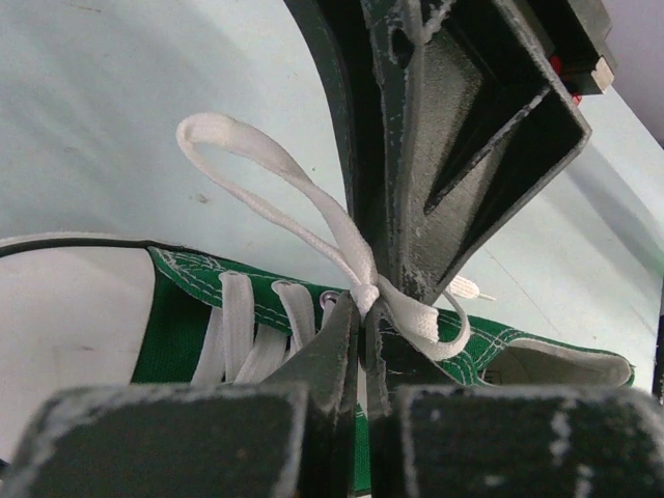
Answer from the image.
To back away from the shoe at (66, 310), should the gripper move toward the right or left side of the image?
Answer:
right
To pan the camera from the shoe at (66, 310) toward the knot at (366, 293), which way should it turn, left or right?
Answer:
right
